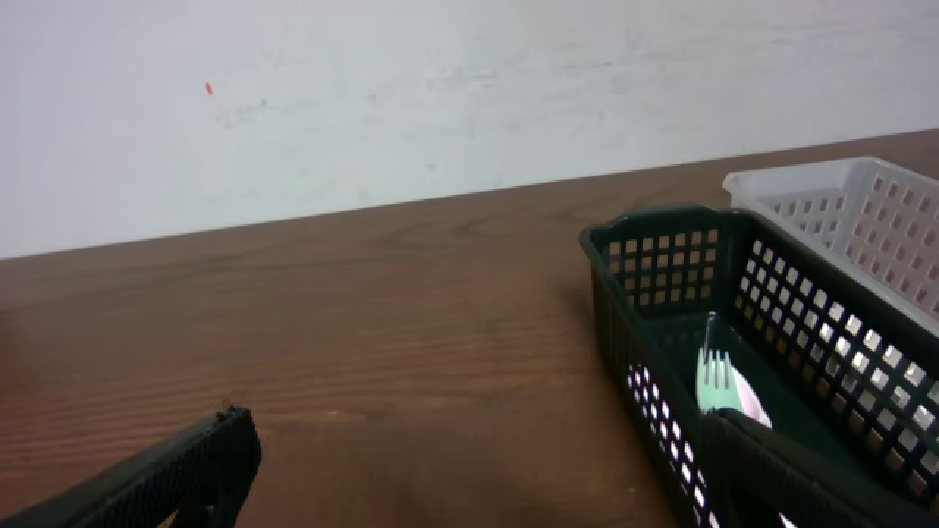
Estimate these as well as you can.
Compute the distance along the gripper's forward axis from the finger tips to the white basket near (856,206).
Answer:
About 11.1 inches
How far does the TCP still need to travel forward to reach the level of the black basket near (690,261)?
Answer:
About 9.8 inches
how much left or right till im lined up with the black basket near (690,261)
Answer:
6.4 inches right
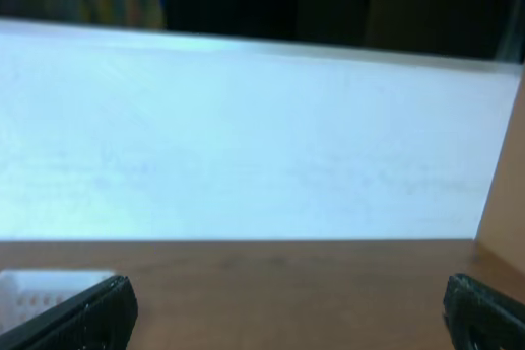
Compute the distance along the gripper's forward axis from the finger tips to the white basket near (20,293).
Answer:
About 8.0 inches
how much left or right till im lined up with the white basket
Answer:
11.5 inches left
